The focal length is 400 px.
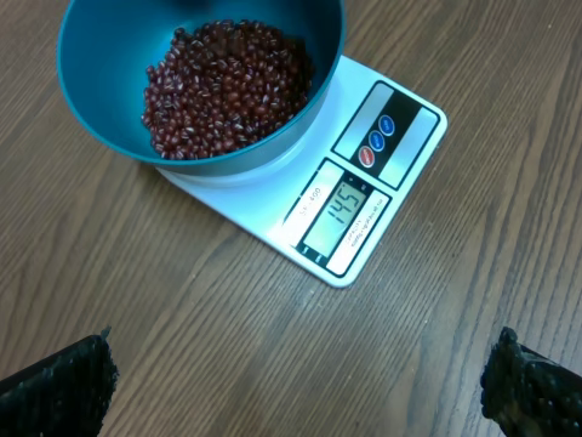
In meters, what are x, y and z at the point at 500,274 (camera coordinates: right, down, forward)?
(0.144, 0.039, 0.264)

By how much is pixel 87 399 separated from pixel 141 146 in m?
0.20

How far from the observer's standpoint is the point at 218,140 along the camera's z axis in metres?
0.25

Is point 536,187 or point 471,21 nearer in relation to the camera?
point 536,187

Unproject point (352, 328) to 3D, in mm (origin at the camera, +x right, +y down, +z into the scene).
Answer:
(42, 75, 268)

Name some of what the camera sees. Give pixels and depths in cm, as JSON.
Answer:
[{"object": "display", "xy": [343, 209], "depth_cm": 27.4}, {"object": "teal bowl", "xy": [100, 84], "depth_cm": 25.4}]

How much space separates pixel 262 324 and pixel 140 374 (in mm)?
93

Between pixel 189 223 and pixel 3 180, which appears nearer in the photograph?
pixel 189 223

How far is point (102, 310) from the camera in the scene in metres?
0.30

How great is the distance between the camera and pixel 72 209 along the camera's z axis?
1.057 feet

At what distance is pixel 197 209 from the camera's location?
30.7 cm

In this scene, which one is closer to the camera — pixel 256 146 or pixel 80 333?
pixel 256 146

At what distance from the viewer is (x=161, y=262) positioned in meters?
0.30

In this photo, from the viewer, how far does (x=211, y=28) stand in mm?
279

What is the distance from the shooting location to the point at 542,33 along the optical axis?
30.8cm

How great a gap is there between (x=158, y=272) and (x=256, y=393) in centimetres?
11.3

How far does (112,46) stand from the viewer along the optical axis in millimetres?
266

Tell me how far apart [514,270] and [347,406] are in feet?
0.48
